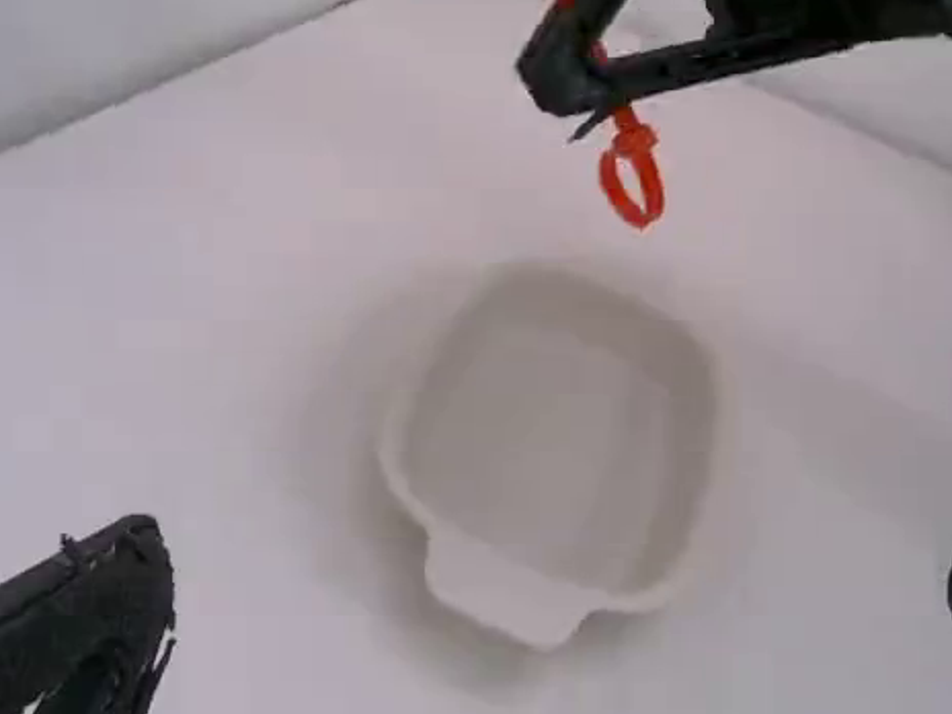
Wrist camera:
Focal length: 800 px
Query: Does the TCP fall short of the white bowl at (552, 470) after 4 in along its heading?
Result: yes
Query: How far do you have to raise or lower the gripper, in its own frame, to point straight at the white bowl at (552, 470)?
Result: 7.3 in down
